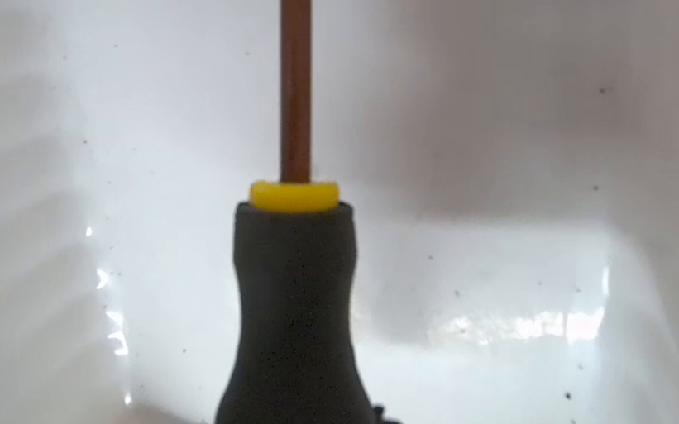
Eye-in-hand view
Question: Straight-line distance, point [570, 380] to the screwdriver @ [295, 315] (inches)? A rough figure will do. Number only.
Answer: 3

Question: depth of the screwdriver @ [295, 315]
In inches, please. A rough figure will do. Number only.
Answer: 3

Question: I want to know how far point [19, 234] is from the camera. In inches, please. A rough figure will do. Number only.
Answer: 5

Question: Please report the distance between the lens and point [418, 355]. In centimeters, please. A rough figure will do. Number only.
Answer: 14

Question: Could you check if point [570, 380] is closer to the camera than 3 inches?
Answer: No.

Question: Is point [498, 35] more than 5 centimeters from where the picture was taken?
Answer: Yes.

